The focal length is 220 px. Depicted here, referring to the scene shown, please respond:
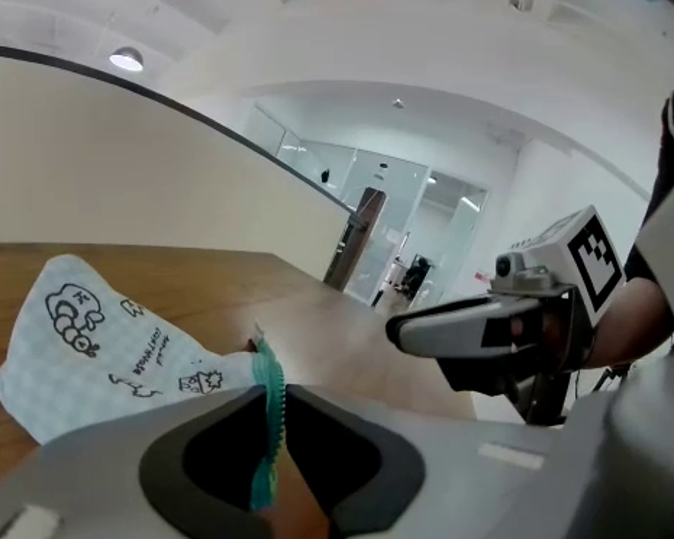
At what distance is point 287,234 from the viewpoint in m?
0.709

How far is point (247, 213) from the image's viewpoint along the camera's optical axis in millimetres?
510

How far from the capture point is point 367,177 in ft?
12.609

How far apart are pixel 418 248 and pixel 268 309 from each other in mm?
4329

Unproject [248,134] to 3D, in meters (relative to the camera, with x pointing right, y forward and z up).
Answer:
(-1.387, 3.177, 2.339)

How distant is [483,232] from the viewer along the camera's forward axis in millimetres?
2758

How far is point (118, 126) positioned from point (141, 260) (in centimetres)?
21.5

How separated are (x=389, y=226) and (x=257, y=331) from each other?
3.760 m

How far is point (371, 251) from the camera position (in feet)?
12.635

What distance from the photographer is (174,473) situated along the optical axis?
3.1 cm

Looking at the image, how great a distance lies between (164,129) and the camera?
255 mm

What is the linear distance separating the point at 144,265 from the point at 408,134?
4.068 metres

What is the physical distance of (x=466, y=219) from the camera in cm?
343.2

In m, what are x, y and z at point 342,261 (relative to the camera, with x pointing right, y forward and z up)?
(0.044, 1.627, 0.059)

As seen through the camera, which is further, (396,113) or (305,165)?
(305,165)

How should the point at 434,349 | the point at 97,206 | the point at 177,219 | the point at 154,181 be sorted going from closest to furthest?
the point at 434,349 → the point at 97,206 → the point at 154,181 → the point at 177,219

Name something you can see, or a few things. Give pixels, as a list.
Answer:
- pouch (99, 342)

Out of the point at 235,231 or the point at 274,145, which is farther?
the point at 274,145
